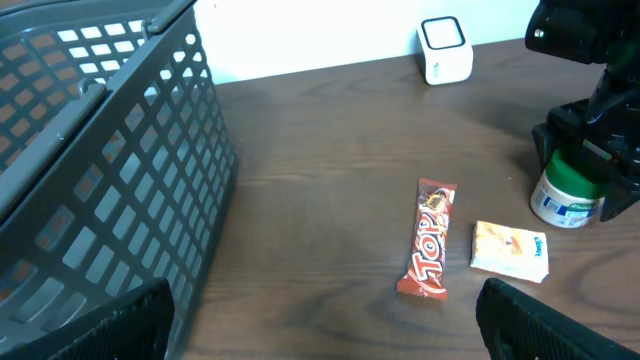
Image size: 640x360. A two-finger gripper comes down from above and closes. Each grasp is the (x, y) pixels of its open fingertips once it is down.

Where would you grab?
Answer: [[406, 228], [454, 236]]

